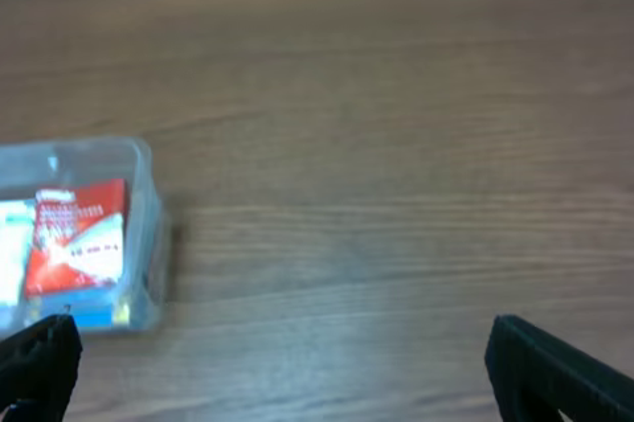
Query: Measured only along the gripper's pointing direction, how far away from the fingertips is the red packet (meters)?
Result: 0.213 m
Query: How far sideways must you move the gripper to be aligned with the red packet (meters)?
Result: left: 0.154 m
